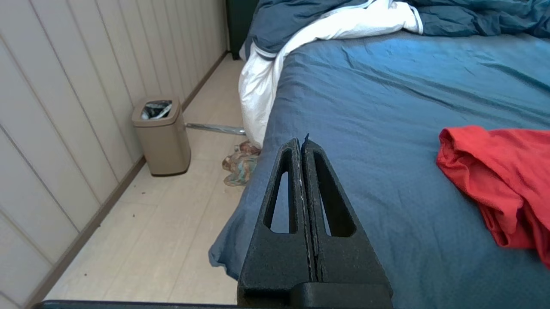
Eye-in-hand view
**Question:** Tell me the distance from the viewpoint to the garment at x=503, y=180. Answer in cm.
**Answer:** 38.1

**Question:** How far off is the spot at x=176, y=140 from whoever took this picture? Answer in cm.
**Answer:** 125.3

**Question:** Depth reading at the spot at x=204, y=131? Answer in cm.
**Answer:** 159.8

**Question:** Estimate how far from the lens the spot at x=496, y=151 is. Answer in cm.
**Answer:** 40.6

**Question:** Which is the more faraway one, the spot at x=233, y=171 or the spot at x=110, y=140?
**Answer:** spot at x=233, y=171

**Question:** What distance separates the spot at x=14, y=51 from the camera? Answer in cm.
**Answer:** 79.9

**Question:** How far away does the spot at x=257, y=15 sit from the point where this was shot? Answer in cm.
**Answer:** 102.0

